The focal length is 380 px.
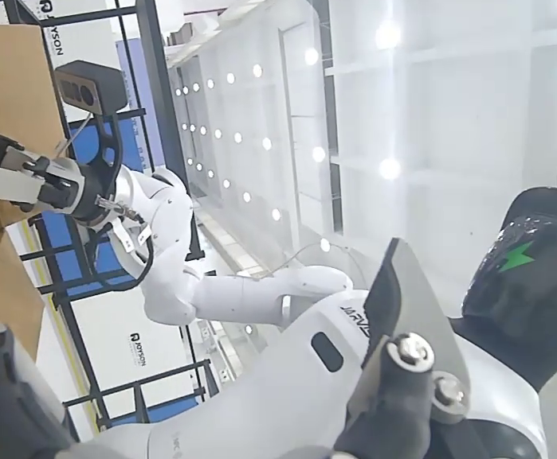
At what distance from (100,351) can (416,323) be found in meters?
3.899

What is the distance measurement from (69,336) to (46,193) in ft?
12.019

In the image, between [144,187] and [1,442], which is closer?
[1,442]

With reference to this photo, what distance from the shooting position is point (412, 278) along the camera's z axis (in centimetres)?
11.8

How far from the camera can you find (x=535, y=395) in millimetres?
506

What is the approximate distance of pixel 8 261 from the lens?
0.387m

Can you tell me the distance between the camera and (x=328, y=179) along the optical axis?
5.393 m

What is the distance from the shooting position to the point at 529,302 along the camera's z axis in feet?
1.723

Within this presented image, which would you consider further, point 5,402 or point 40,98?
point 40,98

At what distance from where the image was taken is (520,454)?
41.2 centimetres

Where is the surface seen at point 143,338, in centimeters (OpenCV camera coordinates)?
(-129.4, 106.1, 352.6)

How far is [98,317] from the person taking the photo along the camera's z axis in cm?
329.8

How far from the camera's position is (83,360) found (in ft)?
11.015

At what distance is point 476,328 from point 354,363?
0.688 feet

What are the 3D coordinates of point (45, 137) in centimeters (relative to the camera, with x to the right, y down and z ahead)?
(-30.2, -12.2, 45.0)

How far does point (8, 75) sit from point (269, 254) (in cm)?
634.3

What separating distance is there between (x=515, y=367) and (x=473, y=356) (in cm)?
9.0

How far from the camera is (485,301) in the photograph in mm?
562

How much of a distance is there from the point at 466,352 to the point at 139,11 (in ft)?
3.698

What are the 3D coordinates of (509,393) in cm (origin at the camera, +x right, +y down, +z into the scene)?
(24.8, 17.7, 45.1)

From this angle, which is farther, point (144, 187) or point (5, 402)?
point (144, 187)
